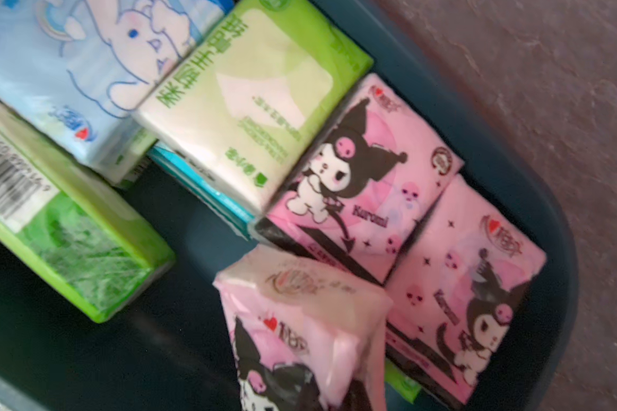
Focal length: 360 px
The dark teal storage box at (127, 387) doesn't move. Which way, right or left, does the pink case at (466, 270) need to travel in the image to reach it?
Answer:
left
To get the blue pack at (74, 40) over to the pink case at (466, 270), would it have to go right or left in the image?
Answer:
right
With fingers that open to 10 cm, is the pink case at (466, 270) narrow enough for the gripper to close around it? Reply YES or NO.
Answer:
YES
To get to the dark teal storage box at (127, 387), does the pink case at (466, 270) need to travel up or down in the frame?
Answer:
down
Considering only the image's vertical axis, to reach the blue pack, which way does the pink case at (466, 270) need to move?
Answer:
up
